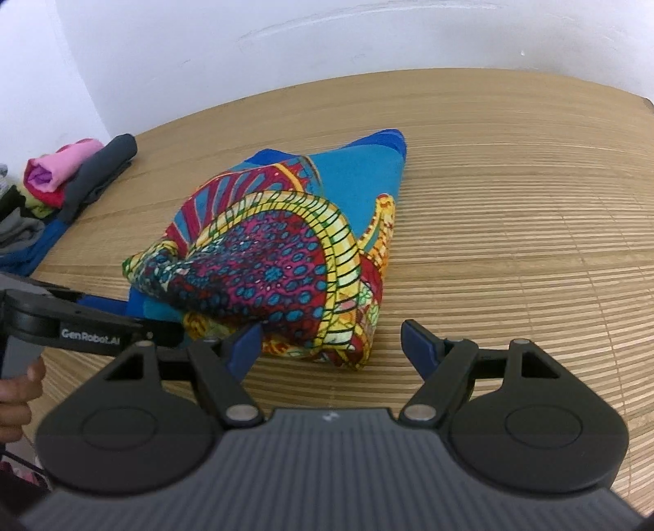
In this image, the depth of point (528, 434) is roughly 4.9 cm.
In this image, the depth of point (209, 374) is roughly 7.6 cm.
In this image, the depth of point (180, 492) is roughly 3.7 cm.
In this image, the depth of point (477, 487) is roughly 3.9 cm.
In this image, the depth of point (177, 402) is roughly 6.1 cm.
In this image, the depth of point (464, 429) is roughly 5.4 cm.
